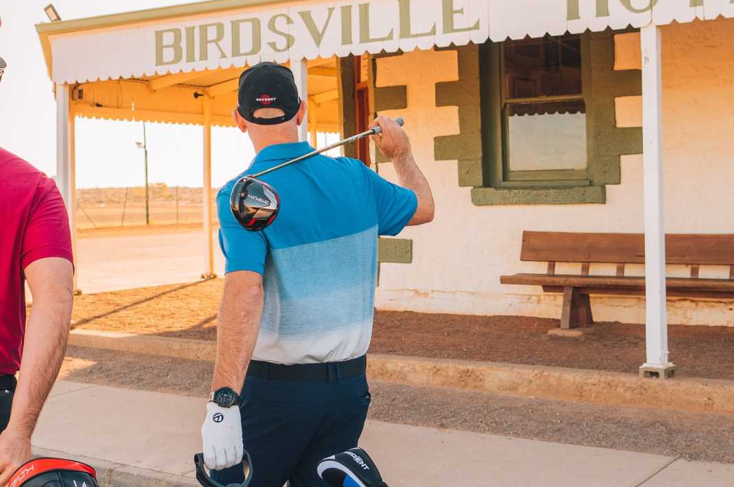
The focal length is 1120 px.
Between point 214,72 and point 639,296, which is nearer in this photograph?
point 639,296

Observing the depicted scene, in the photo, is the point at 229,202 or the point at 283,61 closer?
the point at 229,202

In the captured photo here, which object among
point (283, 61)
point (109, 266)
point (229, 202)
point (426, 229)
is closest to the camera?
point (229, 202)

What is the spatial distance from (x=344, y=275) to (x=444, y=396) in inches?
202

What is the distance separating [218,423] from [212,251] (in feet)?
45.0

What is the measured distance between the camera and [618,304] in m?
10.4

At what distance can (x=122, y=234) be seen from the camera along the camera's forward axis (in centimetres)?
3913

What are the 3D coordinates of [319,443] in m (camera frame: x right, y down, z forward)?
(-0.14, 0.58, 3.25)

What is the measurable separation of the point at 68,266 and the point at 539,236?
27.3 feet

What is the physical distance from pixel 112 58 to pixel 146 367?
315 centimetres

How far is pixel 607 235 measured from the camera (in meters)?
10.3

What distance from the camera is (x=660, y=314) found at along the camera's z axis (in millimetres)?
7844

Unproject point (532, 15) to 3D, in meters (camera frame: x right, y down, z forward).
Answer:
(1.23, -1.69, 8.36)

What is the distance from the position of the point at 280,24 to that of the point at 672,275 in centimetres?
407

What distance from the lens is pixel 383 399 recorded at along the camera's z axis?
27.0 ft

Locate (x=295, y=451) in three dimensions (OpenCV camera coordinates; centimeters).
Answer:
(-21, 60, 321)

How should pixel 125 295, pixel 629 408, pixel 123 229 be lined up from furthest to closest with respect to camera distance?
pixel 123 229, pixel 125 295, pixel 629 408

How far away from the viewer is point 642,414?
7501mm

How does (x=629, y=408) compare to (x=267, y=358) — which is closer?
(x=267, y=358)

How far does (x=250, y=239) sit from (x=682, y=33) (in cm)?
797

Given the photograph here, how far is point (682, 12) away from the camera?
7.77 metres

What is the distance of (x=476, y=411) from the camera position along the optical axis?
775 cm

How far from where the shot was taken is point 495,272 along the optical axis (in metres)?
11.1
